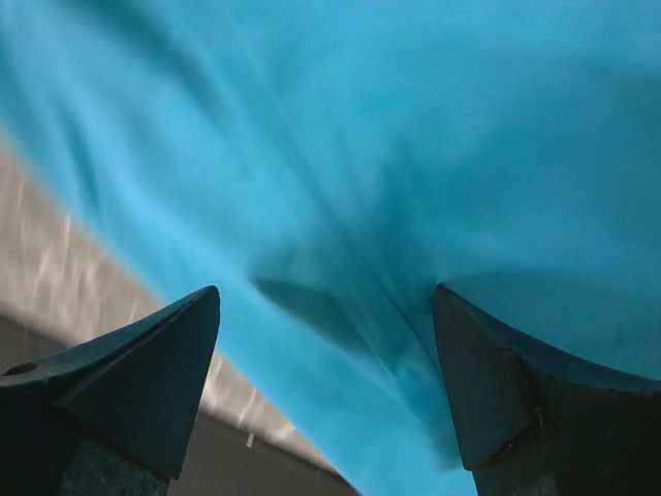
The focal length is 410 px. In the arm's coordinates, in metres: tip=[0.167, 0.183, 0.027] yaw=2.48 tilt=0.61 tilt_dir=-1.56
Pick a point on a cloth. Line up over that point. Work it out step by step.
Cloth: at (413, 155)
Spot straight below the gripper: (340, 279)
Error right in the image ≈ 0.025 m
Error up in the image ≈ 0.050 m
Image right, in the arm's axes = (cos(yaw), sin(yaw)) = (cos(2.48), sin(2.48)) = (-0.789, 0.614)
Image up, in the arm's axes = (-sin(yaw), cos(yaw)) = (-0.614, -0.789)
Move = error right × image right + error up × image up = 0.025 × (-0.789, 0.614) + 0.050 × (-0.614, -0.789) = (-0.050, -0.024) m
New position = tip + move = (0.167, 0.183) + (-0.050, -0.024) = (0.117, 0.159) m
Length of the move = √((-0.050)² + (-0.024)²) = 0.055 m
Lined up before moving (within 0.02 m)? 0.055 ≥ 0.02, so no
